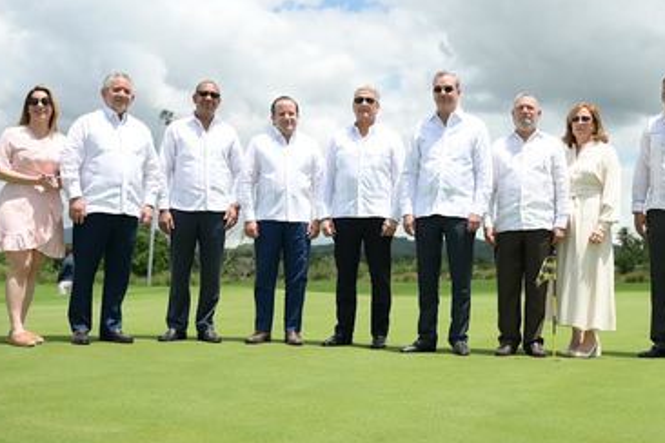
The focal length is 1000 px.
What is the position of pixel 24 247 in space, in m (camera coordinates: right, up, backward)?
(-2.36, -0.20, -7.98)

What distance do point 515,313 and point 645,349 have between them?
136cm

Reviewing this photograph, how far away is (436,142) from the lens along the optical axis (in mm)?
8169

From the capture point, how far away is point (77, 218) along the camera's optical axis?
27.1 ft

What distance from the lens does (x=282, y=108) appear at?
8863 mm

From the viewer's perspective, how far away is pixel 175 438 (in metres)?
4.27

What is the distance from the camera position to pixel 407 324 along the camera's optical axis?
11.4 m

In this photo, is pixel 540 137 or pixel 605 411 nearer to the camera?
pixel 605 411

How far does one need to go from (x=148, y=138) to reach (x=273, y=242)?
4.49ft

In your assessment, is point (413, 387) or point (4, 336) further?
point (4, 336)

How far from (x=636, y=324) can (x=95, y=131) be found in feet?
22.0

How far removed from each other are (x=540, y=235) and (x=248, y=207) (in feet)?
8.34

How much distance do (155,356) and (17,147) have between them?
2093mm

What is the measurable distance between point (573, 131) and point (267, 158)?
262 centimetres

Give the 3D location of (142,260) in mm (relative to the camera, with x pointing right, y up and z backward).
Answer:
(-12082, -2495, -65580)

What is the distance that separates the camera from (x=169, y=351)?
766 cm

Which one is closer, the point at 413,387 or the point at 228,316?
the point at 413,387

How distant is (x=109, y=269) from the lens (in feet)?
27.8

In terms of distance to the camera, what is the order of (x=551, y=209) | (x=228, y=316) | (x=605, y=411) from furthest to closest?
(x=228, y=316), (x=551, y=209), (x=605, y=411)

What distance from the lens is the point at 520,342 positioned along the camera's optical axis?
8.08 meters

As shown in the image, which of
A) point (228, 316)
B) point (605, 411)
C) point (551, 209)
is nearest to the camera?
point (605, 411)

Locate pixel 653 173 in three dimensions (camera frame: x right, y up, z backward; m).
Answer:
(2.60, 0.39, -7.93)

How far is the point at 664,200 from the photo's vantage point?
25.8ft
